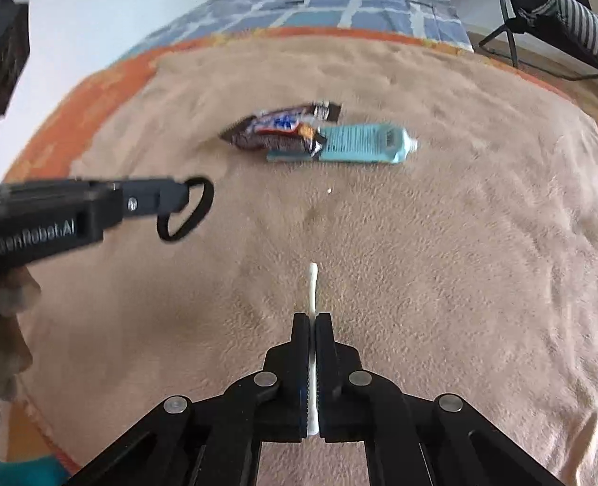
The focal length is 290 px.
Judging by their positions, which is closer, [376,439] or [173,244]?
[376,439]

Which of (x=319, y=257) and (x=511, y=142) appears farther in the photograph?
(x=511, y=142)

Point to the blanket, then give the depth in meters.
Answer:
[459, 241], 0.161 meters

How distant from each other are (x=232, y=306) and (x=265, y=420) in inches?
3.97

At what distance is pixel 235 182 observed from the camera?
8.16 inches

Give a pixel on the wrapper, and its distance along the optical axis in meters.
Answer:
[279,125], 0.184 meters

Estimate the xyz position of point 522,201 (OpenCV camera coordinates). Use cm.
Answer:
(16.5, -3.1, 16.7)

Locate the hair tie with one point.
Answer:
(185, 210)

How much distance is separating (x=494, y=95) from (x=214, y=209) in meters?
0.30

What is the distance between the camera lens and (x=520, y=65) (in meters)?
0.85

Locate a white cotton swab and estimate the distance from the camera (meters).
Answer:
(312, 285), 0.145 meters

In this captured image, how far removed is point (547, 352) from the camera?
117mm

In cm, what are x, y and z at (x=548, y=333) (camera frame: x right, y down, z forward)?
(15.4, 5.6, 12.3)

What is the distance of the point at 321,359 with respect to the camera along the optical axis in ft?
0.29

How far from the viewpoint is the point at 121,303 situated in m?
0.17

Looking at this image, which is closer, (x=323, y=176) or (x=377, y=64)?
(x=323, y=176)

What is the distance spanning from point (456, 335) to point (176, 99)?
13.78 inches

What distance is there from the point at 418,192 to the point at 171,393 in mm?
201

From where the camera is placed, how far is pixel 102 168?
253 mm

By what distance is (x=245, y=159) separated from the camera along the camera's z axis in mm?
218

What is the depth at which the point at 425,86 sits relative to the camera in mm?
242
